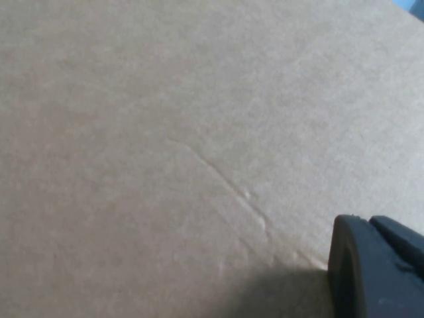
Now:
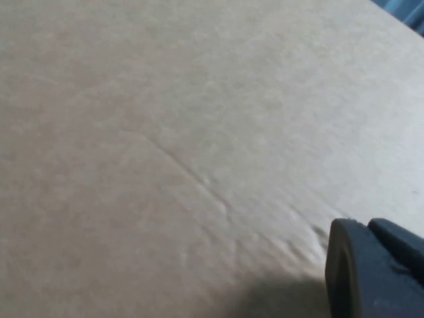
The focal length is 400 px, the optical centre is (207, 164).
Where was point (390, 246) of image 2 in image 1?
on the gripper
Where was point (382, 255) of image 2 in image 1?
on the gripper
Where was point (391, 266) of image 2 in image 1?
on the gripper
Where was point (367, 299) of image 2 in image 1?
on the gripper
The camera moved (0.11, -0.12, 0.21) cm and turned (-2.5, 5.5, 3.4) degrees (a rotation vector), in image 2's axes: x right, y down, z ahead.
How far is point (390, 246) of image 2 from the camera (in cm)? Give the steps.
Match in image 1: it moves with the camera, so can't triangulate
Estimated depth ≈ 9.6 cm
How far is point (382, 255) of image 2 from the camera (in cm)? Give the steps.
Match in image 1: it moves with the camera, so can't triangulate
Estimated depth ≈ 9.1 cm
